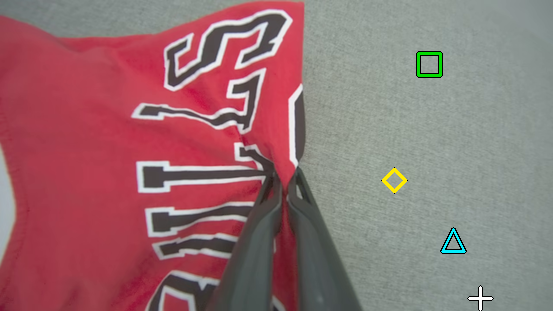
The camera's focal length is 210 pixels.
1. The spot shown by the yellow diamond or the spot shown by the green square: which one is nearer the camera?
The spot shown by the yellow diamond
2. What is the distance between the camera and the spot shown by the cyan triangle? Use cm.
15.2 cm
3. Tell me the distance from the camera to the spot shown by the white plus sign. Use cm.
14.9 cm
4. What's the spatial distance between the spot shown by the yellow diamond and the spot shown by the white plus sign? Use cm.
11.2 cm
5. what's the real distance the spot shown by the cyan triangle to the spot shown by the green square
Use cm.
14.4 cm
